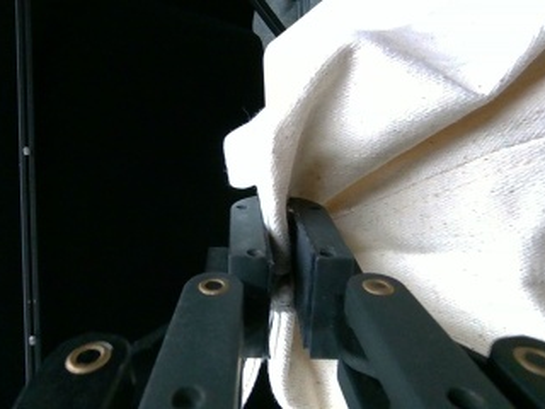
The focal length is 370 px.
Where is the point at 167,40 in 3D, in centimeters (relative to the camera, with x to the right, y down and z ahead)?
(-32.5, -50.8, 111.7)

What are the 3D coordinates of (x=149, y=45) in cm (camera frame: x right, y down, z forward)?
(-37.5, -48.3, 109.1)

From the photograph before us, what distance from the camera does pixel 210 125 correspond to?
1.190 metres

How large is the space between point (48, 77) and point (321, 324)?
113.9cm

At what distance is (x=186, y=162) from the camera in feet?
3.752

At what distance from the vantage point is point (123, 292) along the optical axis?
1.036 m

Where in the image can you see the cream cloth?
(460, 171)

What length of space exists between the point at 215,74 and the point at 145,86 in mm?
234

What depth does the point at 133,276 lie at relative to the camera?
3.450ft

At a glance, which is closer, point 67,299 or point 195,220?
point 67,299

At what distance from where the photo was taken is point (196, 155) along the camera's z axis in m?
1.163

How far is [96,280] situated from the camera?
99.9 centimetres

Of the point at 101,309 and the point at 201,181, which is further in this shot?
the point at 201,181

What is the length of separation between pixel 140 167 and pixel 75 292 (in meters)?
0.392

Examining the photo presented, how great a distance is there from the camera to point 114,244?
40.36 inches

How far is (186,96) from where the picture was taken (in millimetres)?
1152

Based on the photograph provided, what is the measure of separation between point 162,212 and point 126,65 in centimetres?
44.7
